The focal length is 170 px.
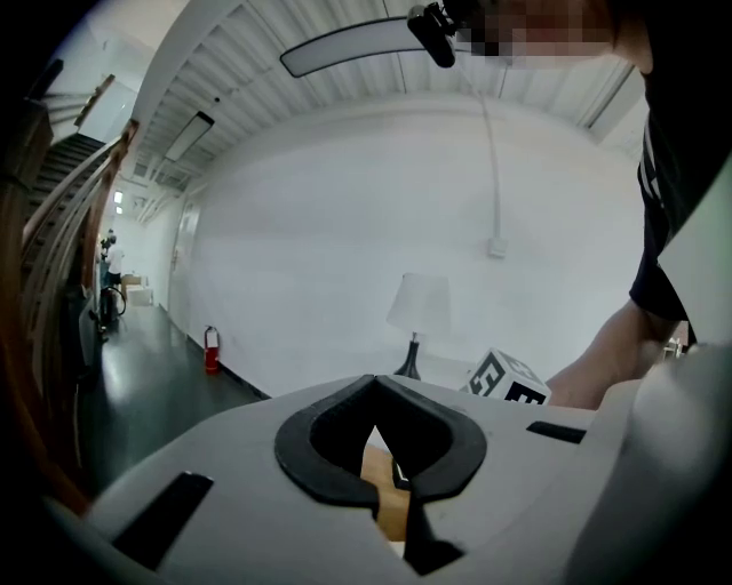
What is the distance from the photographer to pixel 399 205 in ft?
2.857

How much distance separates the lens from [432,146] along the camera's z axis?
820mm

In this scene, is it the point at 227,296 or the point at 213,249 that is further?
the point at 213,249

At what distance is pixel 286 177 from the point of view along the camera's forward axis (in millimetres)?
1126

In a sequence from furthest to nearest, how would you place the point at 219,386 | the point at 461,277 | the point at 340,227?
the point at 219,386, the point at 340,227, the point at 461,277

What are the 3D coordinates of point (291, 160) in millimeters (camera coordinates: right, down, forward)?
(-635, -1048, 1127)

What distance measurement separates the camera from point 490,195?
732mm

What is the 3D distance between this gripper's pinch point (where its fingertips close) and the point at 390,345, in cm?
79.2

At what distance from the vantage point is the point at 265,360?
43.93 inches

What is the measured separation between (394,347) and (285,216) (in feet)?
3.675

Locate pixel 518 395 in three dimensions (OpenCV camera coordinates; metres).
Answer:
(0.144, 0.103, 0.122)

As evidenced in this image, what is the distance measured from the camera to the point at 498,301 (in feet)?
2.358

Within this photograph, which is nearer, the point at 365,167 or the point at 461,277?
the point at 461,277

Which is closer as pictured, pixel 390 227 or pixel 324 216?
pixel 390 227

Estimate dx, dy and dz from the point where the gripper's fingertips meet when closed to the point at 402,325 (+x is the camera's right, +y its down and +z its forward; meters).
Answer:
(0.082, 0.045, 0.373)

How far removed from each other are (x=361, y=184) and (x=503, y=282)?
941mm

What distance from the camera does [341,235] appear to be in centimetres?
96.3

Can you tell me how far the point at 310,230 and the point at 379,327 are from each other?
0.728 metres

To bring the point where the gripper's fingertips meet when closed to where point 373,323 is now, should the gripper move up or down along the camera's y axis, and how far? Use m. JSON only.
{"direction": "down", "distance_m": 0.121}

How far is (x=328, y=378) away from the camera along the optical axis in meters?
0.959

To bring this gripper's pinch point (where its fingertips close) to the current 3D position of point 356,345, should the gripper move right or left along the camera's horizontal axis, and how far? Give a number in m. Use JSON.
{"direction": "left", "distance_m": 0.084}

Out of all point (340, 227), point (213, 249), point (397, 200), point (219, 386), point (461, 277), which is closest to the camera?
point (461, 277)

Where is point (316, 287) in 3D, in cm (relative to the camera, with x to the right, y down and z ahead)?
(-32.0, -2.0, 99.9)

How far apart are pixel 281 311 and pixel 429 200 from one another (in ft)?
3.659

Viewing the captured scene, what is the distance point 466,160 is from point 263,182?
5.029ft

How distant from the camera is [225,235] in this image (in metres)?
1.330

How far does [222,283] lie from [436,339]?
5.848 ft
